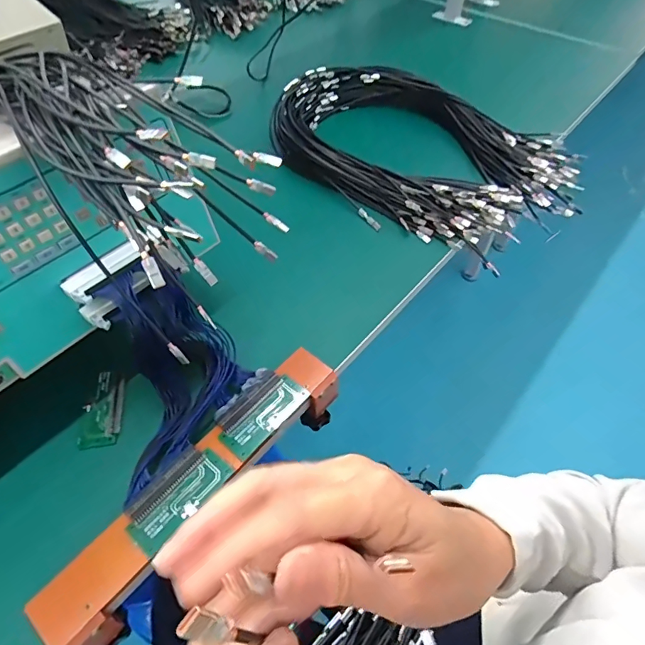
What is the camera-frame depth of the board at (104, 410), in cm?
47.3
